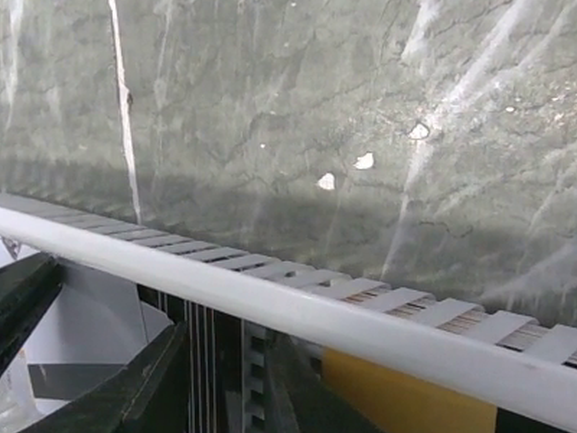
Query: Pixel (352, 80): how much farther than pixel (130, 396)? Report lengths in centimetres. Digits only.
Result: 3.5
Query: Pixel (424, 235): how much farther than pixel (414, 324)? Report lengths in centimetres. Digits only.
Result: 3.2
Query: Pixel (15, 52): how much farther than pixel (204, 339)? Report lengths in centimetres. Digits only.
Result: 6.2
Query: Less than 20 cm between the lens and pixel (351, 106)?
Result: Yes
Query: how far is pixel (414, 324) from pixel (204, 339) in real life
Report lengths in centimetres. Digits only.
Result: 7.0
